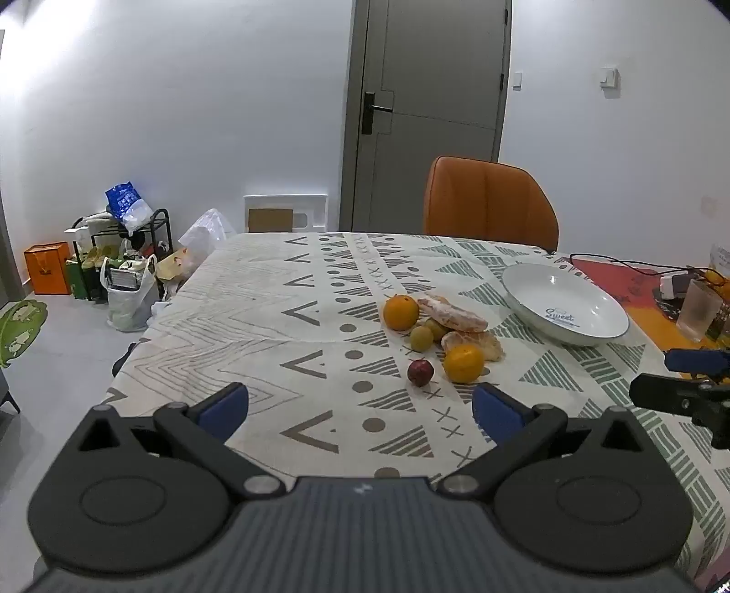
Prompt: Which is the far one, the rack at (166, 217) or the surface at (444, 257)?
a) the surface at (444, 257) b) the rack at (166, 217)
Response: b)

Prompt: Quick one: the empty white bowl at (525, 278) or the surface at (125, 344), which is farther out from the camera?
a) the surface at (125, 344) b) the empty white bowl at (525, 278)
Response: a)

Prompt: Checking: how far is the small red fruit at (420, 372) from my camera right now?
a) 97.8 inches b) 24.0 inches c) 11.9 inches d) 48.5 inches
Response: c)

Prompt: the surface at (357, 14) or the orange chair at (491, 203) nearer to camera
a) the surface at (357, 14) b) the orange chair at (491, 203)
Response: b)

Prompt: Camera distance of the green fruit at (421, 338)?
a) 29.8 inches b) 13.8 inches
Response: b)

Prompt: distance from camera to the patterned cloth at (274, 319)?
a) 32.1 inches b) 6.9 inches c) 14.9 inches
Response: c)

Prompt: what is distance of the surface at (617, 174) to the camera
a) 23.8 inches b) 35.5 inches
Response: b)

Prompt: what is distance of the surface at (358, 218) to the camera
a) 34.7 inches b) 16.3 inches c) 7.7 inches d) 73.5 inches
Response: d)

